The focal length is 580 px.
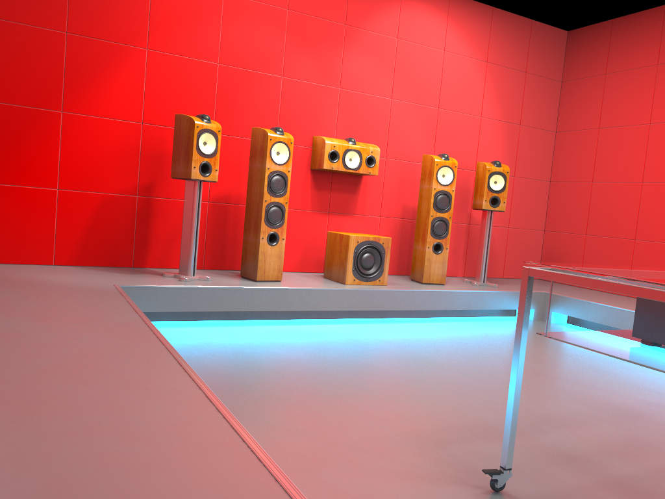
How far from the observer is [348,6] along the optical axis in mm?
4586

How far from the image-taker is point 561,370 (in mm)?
3237

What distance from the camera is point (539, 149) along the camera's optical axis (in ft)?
18.8

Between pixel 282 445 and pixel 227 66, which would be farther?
pixel 227 66

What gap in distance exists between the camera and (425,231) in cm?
460

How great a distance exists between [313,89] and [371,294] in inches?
66.6

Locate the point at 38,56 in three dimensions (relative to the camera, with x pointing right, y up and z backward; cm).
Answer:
(-185, 121, -362)

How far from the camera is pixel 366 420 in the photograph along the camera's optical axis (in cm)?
220

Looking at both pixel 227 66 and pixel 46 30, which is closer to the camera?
pixel 46 30

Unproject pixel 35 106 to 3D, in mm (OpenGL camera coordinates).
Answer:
(-1880, 906, -3644)

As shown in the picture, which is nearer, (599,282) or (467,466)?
(599,282)

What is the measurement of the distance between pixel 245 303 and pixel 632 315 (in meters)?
2.76

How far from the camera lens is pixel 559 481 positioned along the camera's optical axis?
182 centimetres

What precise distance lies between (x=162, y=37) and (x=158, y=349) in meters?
2.71

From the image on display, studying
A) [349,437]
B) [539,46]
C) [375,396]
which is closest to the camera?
[349,437]

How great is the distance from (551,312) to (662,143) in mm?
1697

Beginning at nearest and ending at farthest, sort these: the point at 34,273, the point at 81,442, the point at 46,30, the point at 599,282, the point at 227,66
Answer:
1. the point at 81,442
2. the point at 599,282
3. the point at 34,273
4. the point at 46,30
5. the point at 227,66

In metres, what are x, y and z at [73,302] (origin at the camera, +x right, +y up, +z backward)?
(-1.20, -0.25, -2.67)

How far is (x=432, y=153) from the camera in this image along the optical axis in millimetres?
5124

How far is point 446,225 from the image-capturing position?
4.61 meters

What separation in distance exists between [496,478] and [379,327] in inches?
90.0

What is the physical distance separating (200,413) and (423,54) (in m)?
4.25

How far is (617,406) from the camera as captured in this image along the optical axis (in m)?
2.67
